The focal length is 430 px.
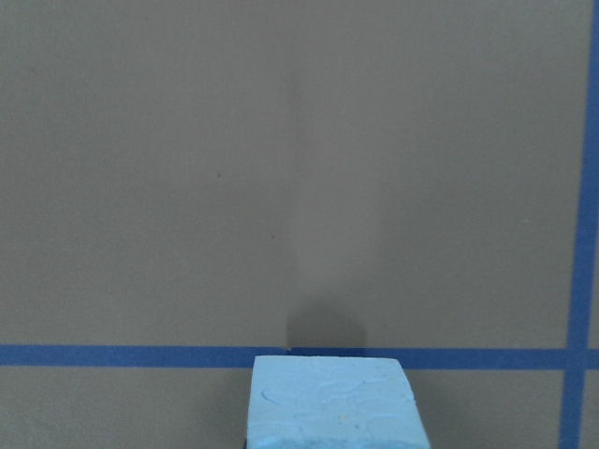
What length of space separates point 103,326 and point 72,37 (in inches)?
4.97

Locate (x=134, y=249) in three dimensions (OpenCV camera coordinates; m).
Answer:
(-0.073, 0.010, 0.192)

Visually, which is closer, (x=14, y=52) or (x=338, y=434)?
(x=338, y=434)

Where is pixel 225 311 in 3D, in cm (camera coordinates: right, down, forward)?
(-3.3, 3.8, 19.5)

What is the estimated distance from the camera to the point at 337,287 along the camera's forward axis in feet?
0.639

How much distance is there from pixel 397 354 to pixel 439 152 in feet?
0.303

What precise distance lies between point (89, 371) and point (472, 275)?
17.9cm

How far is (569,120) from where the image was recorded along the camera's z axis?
0.189 metres

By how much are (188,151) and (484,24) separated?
0.138 meters

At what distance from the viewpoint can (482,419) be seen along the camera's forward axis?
0.201 m

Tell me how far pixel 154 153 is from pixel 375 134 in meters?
0.096

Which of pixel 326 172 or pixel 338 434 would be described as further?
pixel 326 172

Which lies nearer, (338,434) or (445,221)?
(338,434)

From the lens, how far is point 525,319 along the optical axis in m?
0.196

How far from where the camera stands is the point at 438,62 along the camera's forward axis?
18.6 centimetres

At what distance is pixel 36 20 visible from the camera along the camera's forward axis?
0.183m

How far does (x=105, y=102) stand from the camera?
18.6cm

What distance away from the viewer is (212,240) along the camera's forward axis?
19.2 cm

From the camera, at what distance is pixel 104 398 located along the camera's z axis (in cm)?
19.9

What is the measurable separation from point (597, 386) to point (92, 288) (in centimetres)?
23.5

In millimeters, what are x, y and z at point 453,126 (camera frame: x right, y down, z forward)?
(67, -43, 188)
